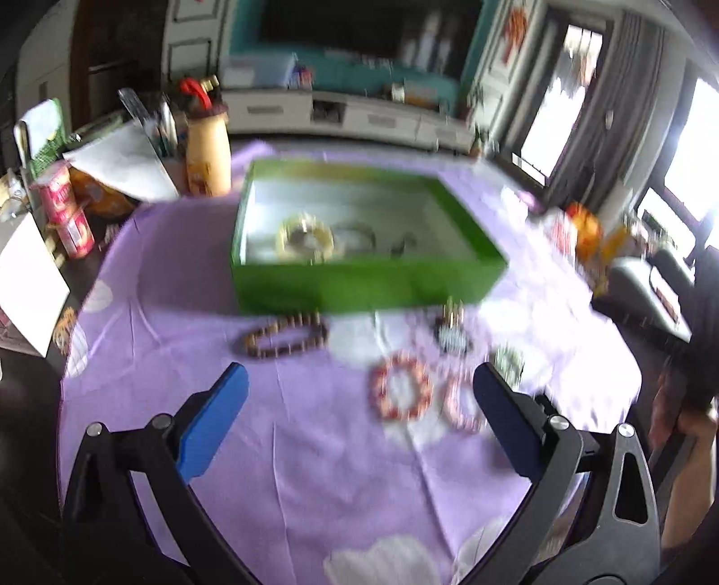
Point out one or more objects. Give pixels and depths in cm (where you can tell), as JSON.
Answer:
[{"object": "red cap", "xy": [196, 93], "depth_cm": 26.1}, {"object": "green box", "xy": [368, 281], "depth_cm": 23.6}, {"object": "brown bead bracelet", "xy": [281, 339]}, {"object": "red bead bracelet", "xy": [400, 391]}]

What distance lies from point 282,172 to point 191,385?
11.12 inches

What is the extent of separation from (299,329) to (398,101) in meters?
2.16

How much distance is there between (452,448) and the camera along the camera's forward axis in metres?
0.19

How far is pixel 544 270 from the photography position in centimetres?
42.9

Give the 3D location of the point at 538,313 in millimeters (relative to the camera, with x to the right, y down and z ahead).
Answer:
(259, 42, 339)

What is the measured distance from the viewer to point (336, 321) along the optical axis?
262mm

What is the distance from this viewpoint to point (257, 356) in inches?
8.46

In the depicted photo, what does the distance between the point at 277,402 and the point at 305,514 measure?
91 mm

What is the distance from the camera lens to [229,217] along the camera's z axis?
332 millimetres

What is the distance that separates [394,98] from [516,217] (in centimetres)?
179.4

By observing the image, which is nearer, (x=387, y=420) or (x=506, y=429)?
(x=506, y=429)

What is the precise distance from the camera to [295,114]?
5.006 ft

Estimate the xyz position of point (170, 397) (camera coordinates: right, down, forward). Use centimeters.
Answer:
(-15.1, 8.9, 16.9)

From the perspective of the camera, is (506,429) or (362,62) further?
(362,62)

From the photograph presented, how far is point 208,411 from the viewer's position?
0.236ft

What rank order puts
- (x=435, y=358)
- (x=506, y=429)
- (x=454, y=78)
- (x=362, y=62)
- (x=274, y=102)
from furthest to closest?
(x=454, y=78)
(x=362, y=62)
(x=274, y=102)
(x=435, y=358)
(x=506, y=429)

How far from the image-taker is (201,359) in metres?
0.20
